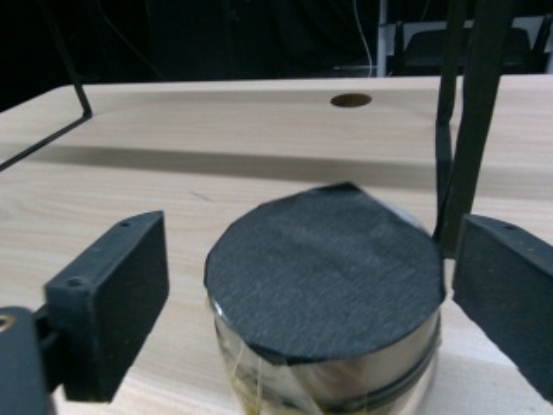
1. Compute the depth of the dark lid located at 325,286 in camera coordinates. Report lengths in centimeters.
8.0cm.
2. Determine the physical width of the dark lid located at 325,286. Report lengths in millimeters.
51mm.
